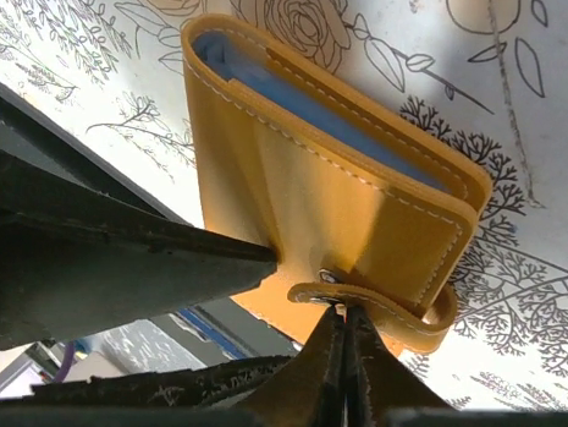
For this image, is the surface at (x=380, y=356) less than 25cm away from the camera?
Yes.
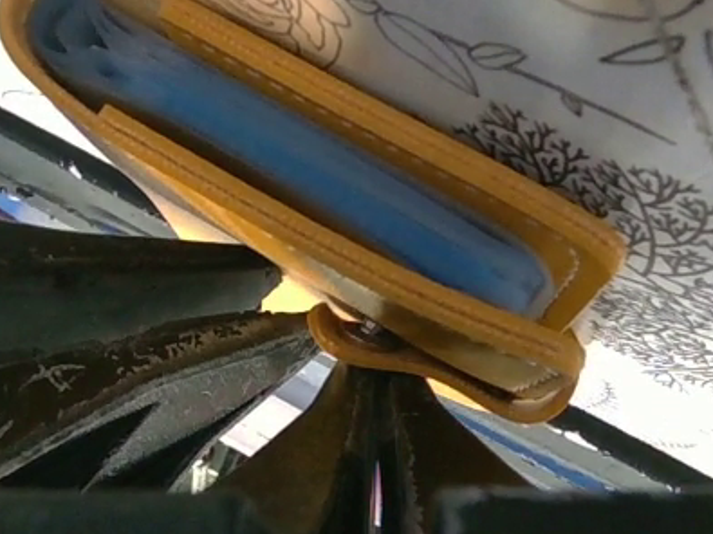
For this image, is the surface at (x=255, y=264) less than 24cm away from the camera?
Yes.
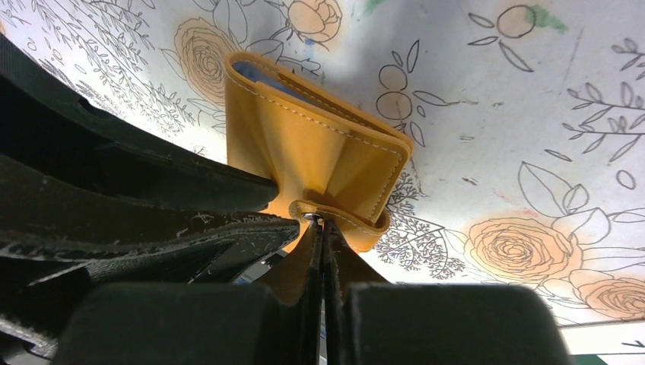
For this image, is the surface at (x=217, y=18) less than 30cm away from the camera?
Yes.
